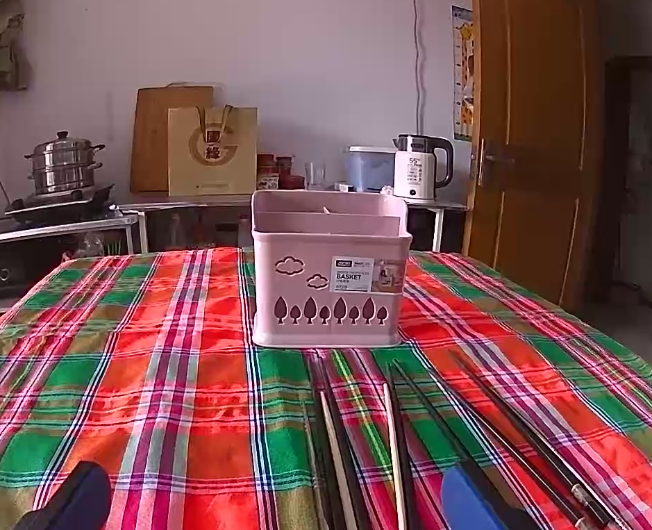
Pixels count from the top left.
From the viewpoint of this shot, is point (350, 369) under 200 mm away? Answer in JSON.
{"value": false}

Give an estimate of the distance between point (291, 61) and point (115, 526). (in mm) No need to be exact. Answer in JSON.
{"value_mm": 1786}

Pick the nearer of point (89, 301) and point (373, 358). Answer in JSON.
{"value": "point (373, 358)"}

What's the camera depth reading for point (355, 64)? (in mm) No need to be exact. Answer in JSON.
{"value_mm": 1708}

